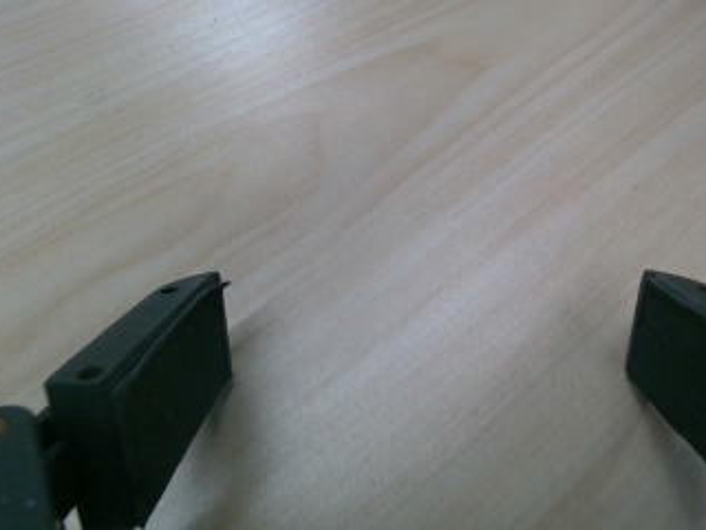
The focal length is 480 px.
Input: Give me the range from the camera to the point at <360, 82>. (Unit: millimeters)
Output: 144 millimeters
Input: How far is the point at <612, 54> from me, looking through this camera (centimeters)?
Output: 14.6 centimeters
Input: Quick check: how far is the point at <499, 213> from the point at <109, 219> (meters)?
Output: 0.100 meters
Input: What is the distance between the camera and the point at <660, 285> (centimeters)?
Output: 7.7 centimeters
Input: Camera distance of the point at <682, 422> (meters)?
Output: 0.073 meters
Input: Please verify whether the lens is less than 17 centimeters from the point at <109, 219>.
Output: yes
